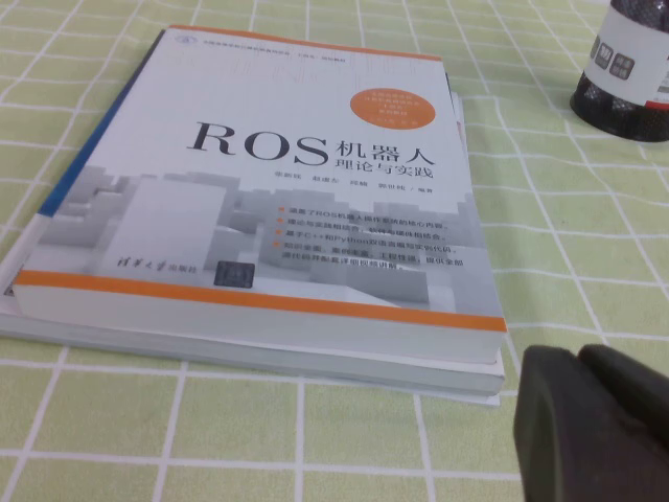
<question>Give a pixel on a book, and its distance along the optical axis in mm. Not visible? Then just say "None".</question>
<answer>(x=304, y=178), 319 mm</answer>
